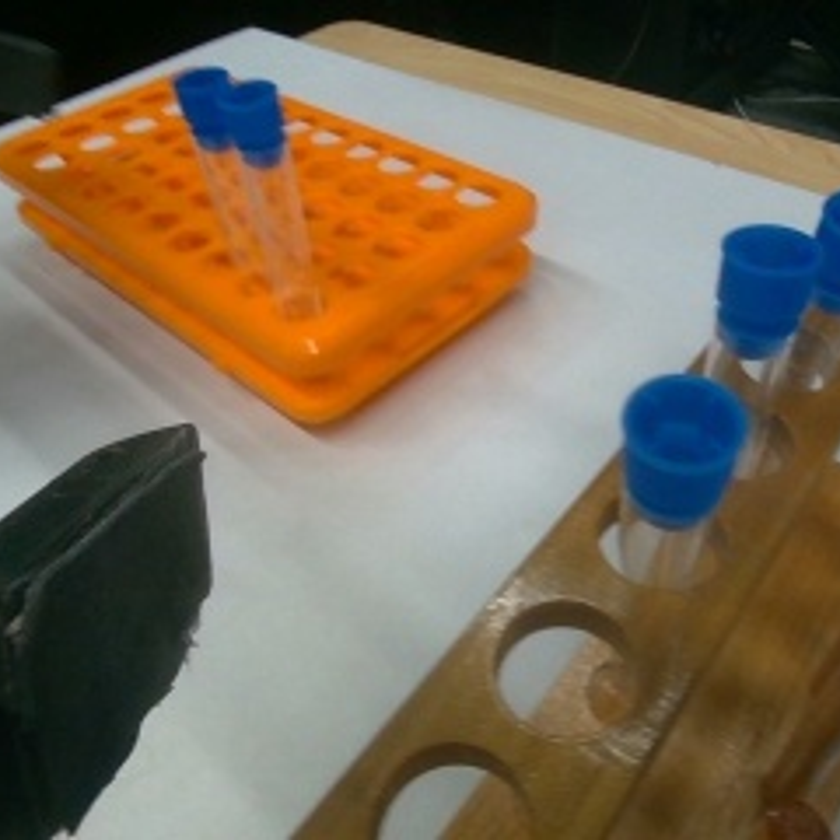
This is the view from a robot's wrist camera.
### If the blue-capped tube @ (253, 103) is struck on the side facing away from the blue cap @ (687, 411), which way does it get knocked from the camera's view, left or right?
right

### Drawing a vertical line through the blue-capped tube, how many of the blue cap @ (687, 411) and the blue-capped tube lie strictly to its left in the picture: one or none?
none

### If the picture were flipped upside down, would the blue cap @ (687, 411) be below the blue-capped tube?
no

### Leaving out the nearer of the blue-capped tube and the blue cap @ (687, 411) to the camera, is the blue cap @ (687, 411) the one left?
no

